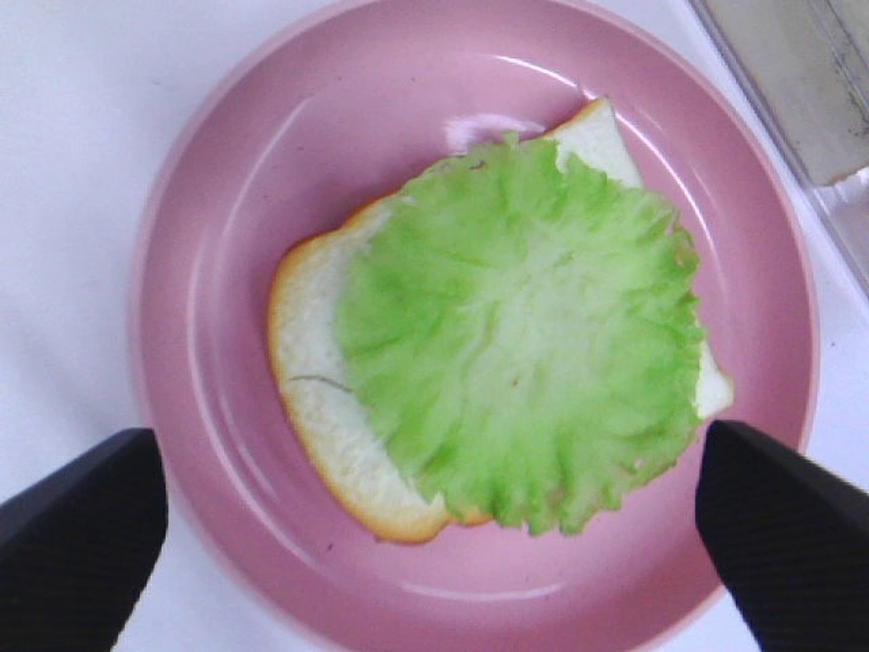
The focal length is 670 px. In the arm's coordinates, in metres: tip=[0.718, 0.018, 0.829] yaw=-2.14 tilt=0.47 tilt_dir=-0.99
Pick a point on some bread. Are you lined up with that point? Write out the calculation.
Bread: at (350, 461)
Spot straight below the gripper: (375, 421)
Gap right in the picture ≈ -0.006 m
Gap up in the picture ≈ -0.011 m
Picture right, in the arm's axes = (cos(yaw), sin(yaw)) = (cos(-2.14), sin(-2.14)) = (-0.539, -0.842)
Picture up, in the arm's axes = (-sin(yaw), cos(yaw)) = (0.842, -0.539)
Move = gap right × picture right + gap up × picture up = -0.006 × (-0.539, -0.842) + (-0.011) × (0.842, -0.539) = (-0.006, 0.011) m
Goal = tip + move = (0.718, 0.018) + (-0.006, 0.011) = (0.712, 0.029) m
Length of the move = √((-0.006)² + 0.011²) = 0.013 m
Lined up (within 0.02 m)? 0.013 < 0.02, so yes
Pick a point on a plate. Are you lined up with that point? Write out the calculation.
Plate: at (372, 88)
Spot straight below the gripper: (375, 421)
Gap right in the picture ≈ -0.001 m
Gap up in the picture ≈ 0.102 m
Picture right, in the arm's axes = (cos(yaw), sin(yaw)) = (cos(-2.14), sin(-2.14)) = (-0.539, -0.842)
Picture up, in the arm's axes = (-sin(yaw), cos(yaw)) = (0.842, -0.539)
Move = gap right × picture right + gap up × picture up = -0.001 × (-0.539, -0.842) + 0.102 × (0.842, -0.539) = (0.086, -0.054) m
Goal = tip + move = (0.718, 0.018) + (0.086, -0.054) = (0.804, -0.036) m
Length of the move = √(0.086² + (-0.054)²) = 0.102 m
Lined up (within 0.02 m)? 0.102 ≥ 0.02, so no
